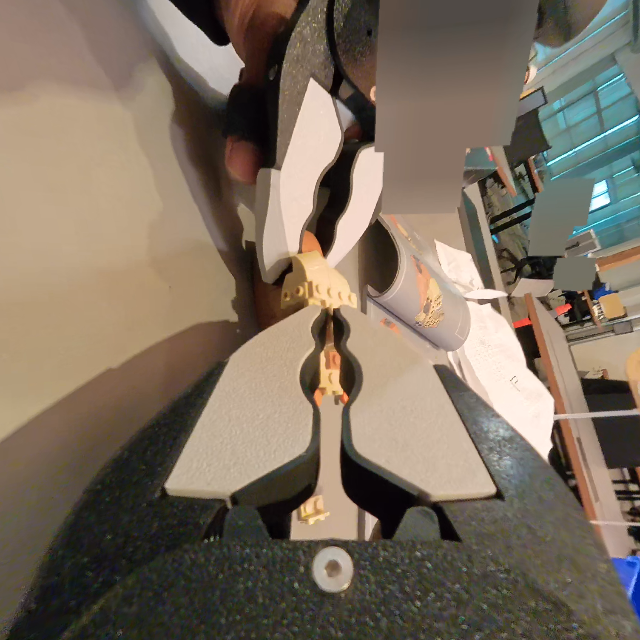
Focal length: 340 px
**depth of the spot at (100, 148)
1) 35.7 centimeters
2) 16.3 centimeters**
2

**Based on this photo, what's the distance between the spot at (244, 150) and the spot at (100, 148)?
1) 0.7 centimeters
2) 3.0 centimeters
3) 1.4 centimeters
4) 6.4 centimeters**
4

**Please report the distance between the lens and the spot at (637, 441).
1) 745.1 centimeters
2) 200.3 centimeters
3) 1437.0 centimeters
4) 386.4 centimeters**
2

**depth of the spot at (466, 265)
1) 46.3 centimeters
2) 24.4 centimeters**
1

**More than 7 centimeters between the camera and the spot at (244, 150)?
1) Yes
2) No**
1

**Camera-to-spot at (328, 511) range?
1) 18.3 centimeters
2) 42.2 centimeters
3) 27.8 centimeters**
1

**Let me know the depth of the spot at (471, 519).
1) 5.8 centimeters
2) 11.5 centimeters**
1

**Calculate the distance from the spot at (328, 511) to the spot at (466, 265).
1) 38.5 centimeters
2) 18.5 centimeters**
1

